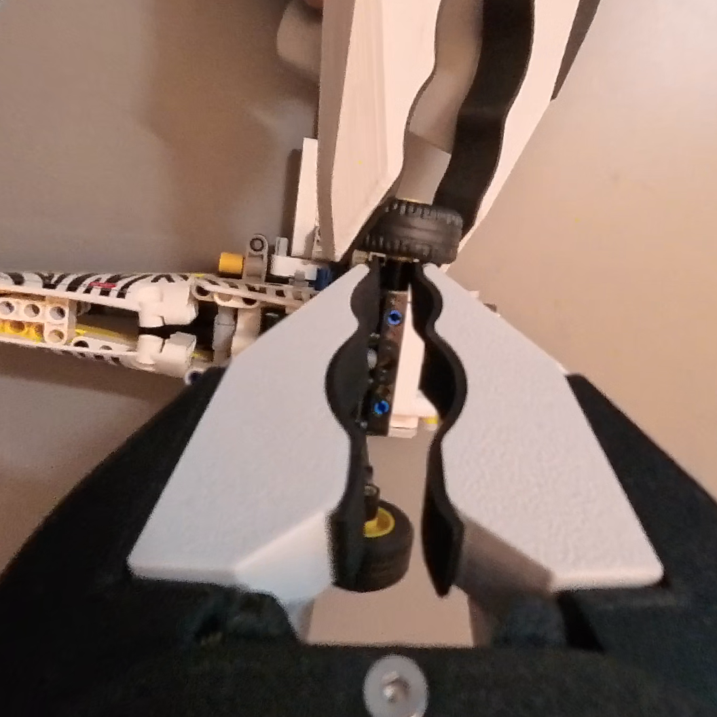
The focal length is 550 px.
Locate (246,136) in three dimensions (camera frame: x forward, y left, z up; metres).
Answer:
(0.223, 0.045, 0.094)

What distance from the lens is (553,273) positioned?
0.761 feet

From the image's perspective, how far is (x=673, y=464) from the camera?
0.076 meters

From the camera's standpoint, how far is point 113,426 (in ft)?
0.840

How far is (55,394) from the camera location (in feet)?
0.831

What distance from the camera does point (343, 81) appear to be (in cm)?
11.3

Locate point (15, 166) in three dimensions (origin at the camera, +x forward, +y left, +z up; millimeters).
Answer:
(229, 139, 81)

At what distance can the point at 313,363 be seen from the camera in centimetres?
9.7

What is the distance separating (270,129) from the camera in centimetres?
22.2

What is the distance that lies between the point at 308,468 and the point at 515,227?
0.182m

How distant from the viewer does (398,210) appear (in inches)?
5.09

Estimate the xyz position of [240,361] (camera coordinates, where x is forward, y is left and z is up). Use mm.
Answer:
(99, 20, 0)

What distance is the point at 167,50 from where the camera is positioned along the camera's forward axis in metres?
0.216
